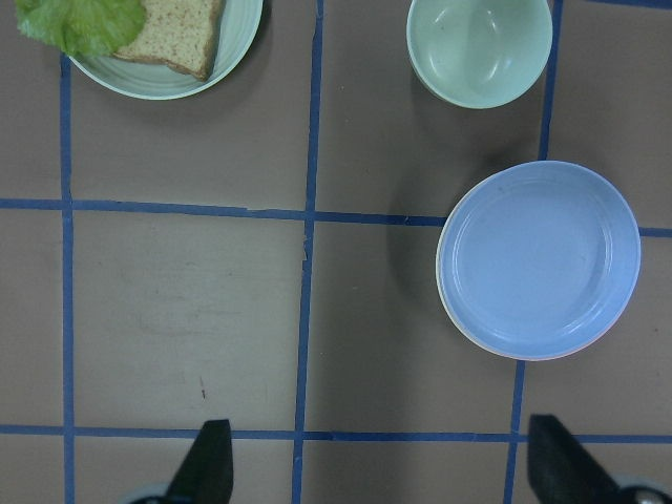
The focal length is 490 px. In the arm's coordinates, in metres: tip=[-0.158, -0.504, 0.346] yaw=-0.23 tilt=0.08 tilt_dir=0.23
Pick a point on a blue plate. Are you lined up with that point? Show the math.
Blue plate: at (540, 251)
Spot straight below the gripper: (328, 282)
Offset right in the image ~ 0.226 m
Offset up in the image ~ 0.027 m
Image right, in the arm's axes = (cos(yaw), sin(yaw)) = (cos(-0.23), sin(-0.23)) = (0.974, -0.228)
Image up, in the arm's axes = (-sin(yaw), cos(yaw)) = (0.228, 0.974)
Move = offset right * image right + offset up * image up = 0.226 * (0.974, -0.228) + 0.027 * (0.228, 0.974) = (0.226, -0.025) m
New position = tip + move = (-0.158, -0.504) + (0.226, -0.025) = (0.068, -0.529) m
Distance to move = sqrt(0.226**2 + (-0.025)**2) = 0.227 m
Lined up (within 0.02 m)? 0.227 >= 0.02, so no
